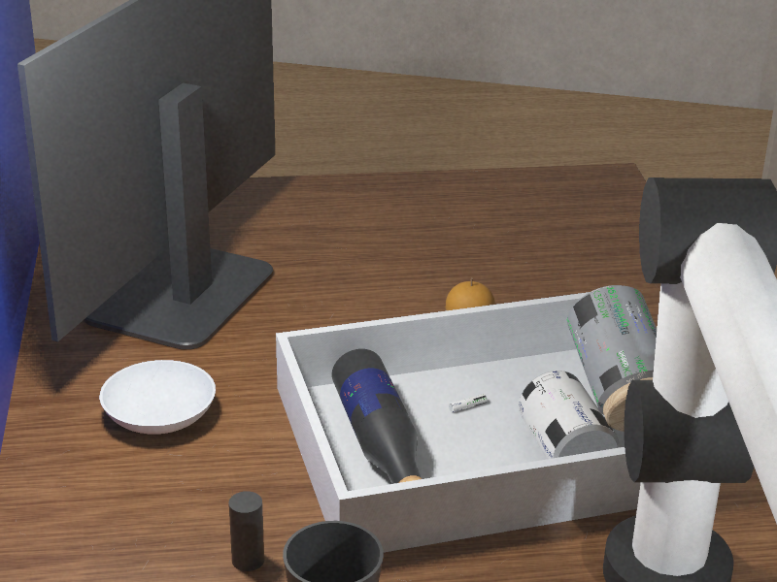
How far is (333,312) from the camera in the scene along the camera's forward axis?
69.64 inches

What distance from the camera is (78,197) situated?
4.990 feet

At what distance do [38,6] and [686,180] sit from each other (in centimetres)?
348.0

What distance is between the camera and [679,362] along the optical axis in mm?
1221

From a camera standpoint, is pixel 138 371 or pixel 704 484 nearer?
pixel 704 484

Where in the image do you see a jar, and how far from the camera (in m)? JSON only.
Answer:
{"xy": [613, 344], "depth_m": 1.453}

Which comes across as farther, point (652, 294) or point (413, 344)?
point (652, 294)

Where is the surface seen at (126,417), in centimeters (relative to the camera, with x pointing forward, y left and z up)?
(156.4, 28.8, -14.0)

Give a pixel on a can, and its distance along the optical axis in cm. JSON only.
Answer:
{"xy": [564, 416], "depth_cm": 146.4}

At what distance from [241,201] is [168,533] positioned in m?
0.718

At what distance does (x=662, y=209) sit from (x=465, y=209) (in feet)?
2.813

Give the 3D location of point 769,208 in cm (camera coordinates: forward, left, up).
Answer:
(116.9, -31.4, 6.8)

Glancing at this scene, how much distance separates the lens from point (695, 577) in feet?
4.313

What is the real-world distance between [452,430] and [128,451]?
1.151 feet

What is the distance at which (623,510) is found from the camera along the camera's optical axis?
4.752 ft

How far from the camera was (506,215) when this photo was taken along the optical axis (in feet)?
6.558

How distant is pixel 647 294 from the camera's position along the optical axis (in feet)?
5.972

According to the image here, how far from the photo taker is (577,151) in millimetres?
3740

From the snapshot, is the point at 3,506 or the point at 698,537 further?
the point at 3,506
